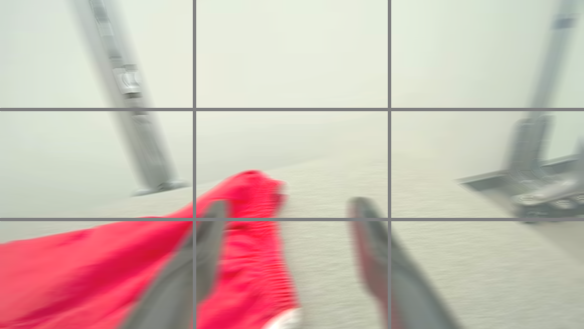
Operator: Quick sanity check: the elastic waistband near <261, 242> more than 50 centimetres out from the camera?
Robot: No.
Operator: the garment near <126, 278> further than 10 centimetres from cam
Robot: Yes.
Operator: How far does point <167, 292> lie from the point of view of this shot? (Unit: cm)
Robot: I'd say 6.7 centimetres.
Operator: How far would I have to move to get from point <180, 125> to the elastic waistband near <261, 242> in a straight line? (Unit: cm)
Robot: They're about 47.8 centimetres apart.
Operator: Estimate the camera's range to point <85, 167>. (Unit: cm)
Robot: 63.0 centimetres.
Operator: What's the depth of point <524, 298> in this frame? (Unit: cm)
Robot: Somewhere near 21.4 centimetres.
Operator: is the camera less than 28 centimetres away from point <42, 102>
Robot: No.
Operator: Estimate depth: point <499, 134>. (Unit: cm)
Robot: Point <499, 134> sits about 86.0 centimetres away.
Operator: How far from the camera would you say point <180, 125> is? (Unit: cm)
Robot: Point <180, 125> sits about 65.2 centimetres away.
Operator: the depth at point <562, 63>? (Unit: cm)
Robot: Its depth is about 79.1 centimetres.
